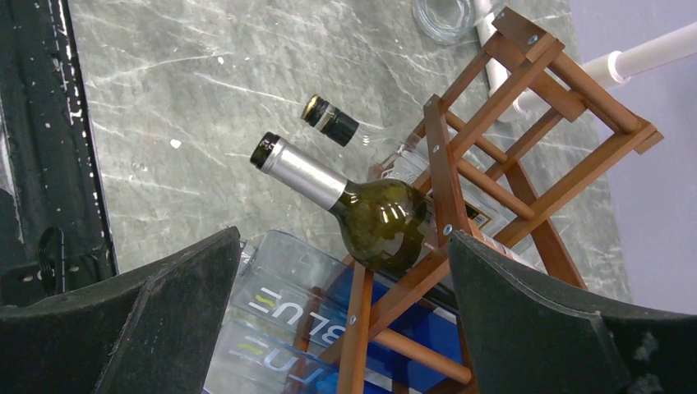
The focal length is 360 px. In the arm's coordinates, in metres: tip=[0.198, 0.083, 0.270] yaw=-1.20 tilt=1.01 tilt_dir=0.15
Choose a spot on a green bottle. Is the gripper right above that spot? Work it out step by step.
Green bottle: at (380, 209)
Where the gripper would land: (281, 234)
Gap right in the image ≈ 0.061 m
Gap up in the image ≈ 0.020 m
Image right, in the arm's axes = (cos(yaw), sin(yaw)) = (cos(-1.20), sin(-1.20)) = (0.362, -0.932)
Image up, in the arm's axes = (-sin(yaw), cos(yaw)) = (0.932, 0.362)
Move = gap right · image right + gap up · image up = 0.061 · (0.362, -0.932) + 0.020 · (0.932, 0.362) = (0.041, -0.050) m
Target = tip + move = (0.198, 0.083) + (0.041, -0.050) = (0.239, 0.033) m
Length of the move = √(0.041² + (-0.050)²) = 0.065 m
Lined up (within 0.02 m)? 0.065 ≥ 0.02, so no
